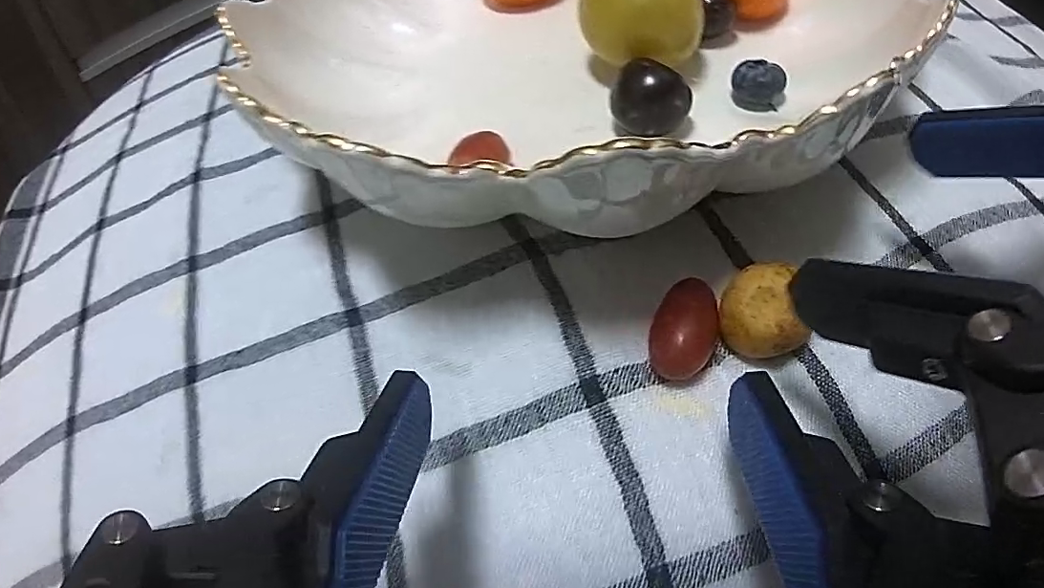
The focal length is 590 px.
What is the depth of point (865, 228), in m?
0.179
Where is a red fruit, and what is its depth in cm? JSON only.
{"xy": [684, 341], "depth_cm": 14.5}
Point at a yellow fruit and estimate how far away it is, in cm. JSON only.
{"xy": [763, 310], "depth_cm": 14.2}
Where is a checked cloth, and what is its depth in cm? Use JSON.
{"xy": [204, 346], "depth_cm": 16.7}
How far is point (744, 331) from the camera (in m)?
0.144
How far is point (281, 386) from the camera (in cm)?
15.7
